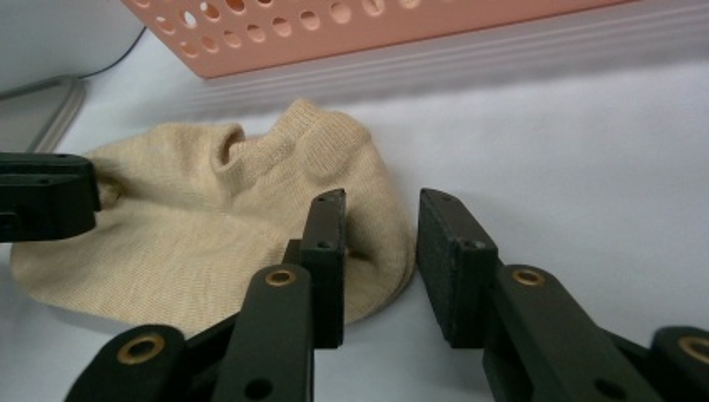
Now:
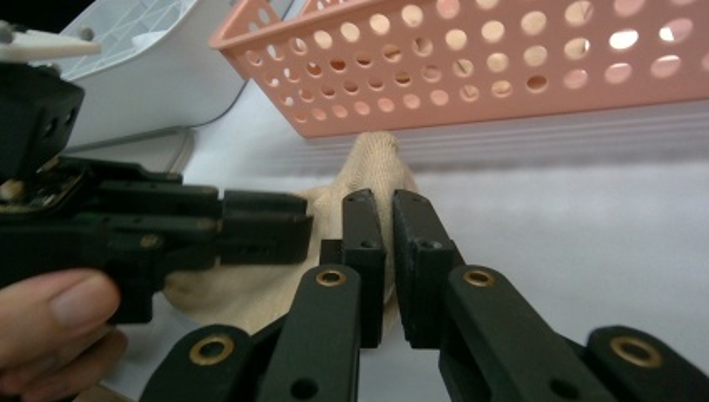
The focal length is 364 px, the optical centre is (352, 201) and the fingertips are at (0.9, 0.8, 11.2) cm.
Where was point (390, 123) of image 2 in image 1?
[295, 53]
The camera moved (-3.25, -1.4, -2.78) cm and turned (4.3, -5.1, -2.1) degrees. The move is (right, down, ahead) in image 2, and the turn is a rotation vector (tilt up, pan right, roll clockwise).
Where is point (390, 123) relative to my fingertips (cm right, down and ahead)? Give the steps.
In image 1: (295, 53)
Lens distortion: small
Without the rotation = (295, 53) rotated by (-4.3, 5.1, 2.1) degrees = (334, 84)
Parallax in x = 334 - 390 = -56 px
Pixels from centre = 334 - 352 = -18 px
Depth = (focal length * move right - pixels from centre * move ahead) / parallax = (364 * (-3.25) - (-18) * (-2.78)) / (-56) = (-1183 - 50.04) / (-56) = -1233.04 / (-56) = 22.0 cm
Right of the camera = (x - centre x) * depth / focal length = (390 - 352) * 22.0 / 364 = 2.3 cm
Down from the camera = (y - centre y) * depth / focal length = (123 - 201) * 22.0 / 364 = -4.7 cm
Offset = (right, down, depth) - fingertips = (2.3, -4.7, 22.0) - (0.9, 0.8, 11.2) = (1.4, -5.5, 10.8) cm
Between the fingers? no
